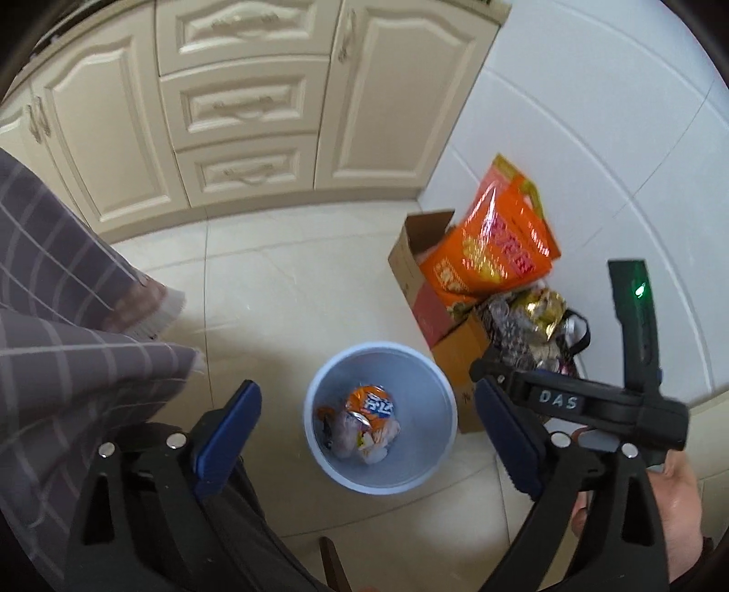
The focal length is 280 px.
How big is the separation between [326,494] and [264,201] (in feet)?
2.83

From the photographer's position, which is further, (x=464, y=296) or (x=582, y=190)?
(x=464, y=296)

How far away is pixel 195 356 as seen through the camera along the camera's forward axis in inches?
7.79

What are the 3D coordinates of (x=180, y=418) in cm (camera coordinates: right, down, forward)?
(-45.9, 28.1, 53.8)

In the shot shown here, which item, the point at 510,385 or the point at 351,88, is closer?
the point at 510,385

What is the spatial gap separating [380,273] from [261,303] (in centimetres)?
36.1

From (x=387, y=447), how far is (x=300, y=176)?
0.78 metres

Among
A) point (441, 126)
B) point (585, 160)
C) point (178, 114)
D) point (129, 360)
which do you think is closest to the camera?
point (129, 360)

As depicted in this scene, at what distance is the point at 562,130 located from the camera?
402 mm

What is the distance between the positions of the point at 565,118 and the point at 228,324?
95.0 centimetres

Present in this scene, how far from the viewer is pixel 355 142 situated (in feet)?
2.35

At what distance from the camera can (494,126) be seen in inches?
22.83

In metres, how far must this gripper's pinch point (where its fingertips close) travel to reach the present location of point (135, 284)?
0.24

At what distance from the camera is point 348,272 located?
2.717 feet

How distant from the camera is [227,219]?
823mm

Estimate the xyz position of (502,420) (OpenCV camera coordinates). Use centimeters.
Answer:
(4.6, 4.0, 8.2)

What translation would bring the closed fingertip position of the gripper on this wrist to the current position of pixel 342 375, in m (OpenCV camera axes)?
(-0.045, 0.096, 0.376)

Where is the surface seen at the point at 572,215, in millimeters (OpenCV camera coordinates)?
(436, -188, 455)

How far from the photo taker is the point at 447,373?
0.69m

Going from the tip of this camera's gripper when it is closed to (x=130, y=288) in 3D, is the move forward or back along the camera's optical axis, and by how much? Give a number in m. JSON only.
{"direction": "forward", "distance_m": 0.064}

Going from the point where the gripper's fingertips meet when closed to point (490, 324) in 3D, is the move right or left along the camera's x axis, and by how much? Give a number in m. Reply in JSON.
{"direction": "right", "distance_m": 0.241}

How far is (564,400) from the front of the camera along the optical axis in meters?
0.12

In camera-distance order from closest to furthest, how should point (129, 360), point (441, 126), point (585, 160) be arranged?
point (129, 360) < point (585, 160) < point (441, 126)

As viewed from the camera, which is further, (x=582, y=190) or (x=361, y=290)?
(x=361, y=290)

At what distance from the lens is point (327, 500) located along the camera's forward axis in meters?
0.54

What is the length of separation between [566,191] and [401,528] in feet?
2.86

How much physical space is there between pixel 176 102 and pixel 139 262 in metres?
0.52
